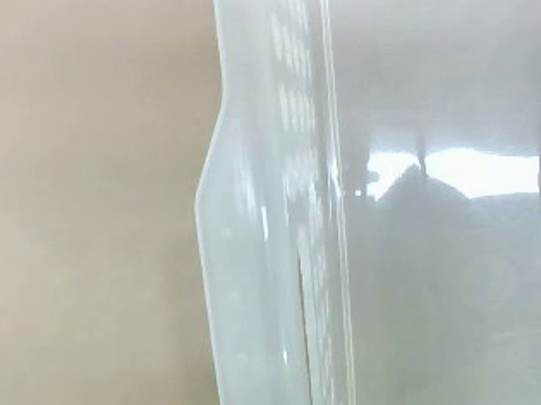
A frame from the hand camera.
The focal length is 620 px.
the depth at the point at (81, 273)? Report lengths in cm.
~19.0 centimeters

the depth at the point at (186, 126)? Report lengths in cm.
~17.8 centimeters

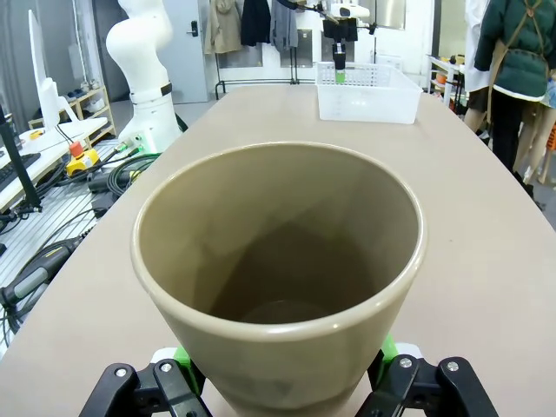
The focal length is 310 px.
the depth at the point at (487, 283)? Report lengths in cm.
~25.2 centimeters

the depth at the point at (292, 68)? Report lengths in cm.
~359.7 centimeters

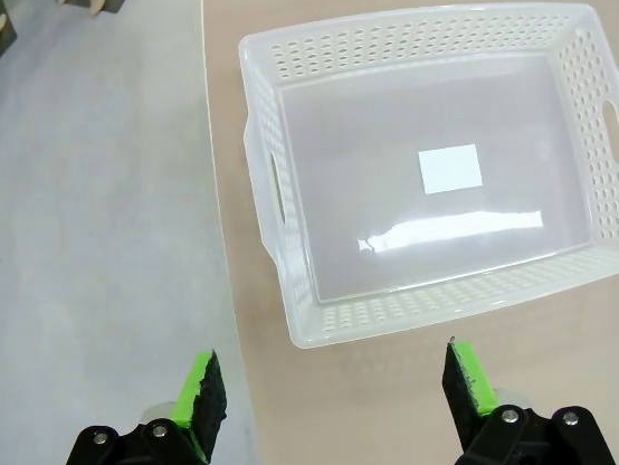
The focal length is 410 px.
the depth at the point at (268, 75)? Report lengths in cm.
~29.5 centimeters

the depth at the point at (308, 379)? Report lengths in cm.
~32.6 centimeters

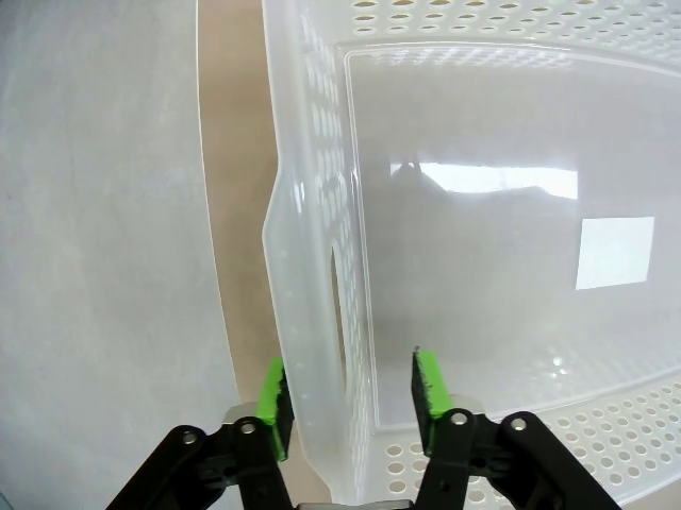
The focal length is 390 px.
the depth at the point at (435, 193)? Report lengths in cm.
~15.2 centimeters

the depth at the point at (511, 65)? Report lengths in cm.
~13.3 centimeters

